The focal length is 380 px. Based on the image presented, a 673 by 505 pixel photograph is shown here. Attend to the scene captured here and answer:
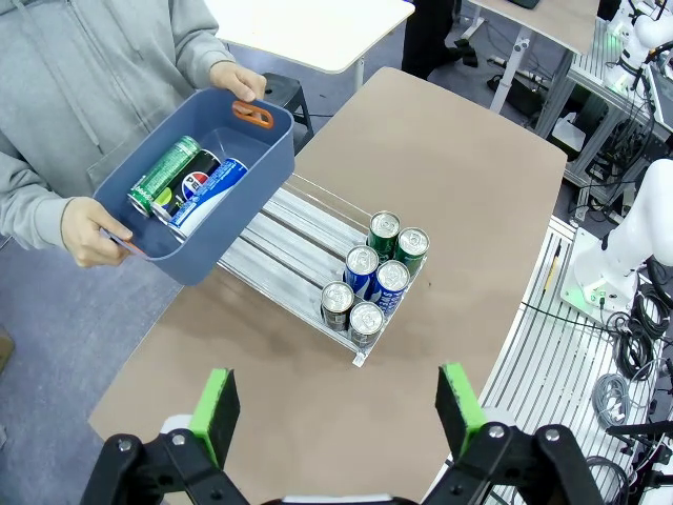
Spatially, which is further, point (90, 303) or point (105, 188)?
point (90, 303)

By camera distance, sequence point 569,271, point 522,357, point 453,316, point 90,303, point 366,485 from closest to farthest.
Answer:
point 366,485 → point 453,316 → point 522,357 → point 569,271 → point 90,303

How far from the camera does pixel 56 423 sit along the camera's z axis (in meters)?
1.32

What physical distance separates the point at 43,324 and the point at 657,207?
8.007ft

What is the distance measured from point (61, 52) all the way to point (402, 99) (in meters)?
0.82

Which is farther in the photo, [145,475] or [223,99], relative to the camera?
[223,99]

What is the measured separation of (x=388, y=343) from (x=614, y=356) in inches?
25.88

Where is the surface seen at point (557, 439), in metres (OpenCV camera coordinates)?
(0.065, 0.054, 0.089)

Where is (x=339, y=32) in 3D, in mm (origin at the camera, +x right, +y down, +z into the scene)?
(1, -747, 1120)

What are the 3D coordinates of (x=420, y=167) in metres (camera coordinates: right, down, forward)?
(0.190, -0.203, 0.854)

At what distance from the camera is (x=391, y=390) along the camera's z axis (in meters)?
0.64

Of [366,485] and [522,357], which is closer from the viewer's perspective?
[366,485]

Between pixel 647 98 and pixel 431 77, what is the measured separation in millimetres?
1475

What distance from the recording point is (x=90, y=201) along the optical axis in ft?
1.50

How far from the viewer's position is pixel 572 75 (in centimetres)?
136.0

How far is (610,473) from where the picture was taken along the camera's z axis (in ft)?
2.10

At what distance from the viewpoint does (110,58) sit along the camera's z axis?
0.50 m

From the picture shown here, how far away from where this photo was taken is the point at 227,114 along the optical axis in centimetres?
62.6

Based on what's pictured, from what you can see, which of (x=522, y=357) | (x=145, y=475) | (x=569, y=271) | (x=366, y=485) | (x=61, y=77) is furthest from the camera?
(x=569, y=271)

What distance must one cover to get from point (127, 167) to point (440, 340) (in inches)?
24.55

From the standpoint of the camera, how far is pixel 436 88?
3.246 feet

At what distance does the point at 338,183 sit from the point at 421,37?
64.36 inches

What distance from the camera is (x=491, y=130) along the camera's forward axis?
0.92 metres
